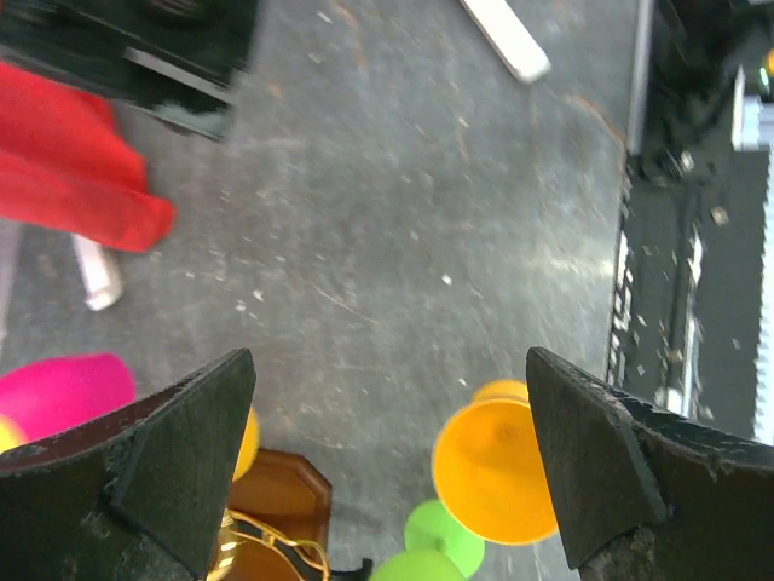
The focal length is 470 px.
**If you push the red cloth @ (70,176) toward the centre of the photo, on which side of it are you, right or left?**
left

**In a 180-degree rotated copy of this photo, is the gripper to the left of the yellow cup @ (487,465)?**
no

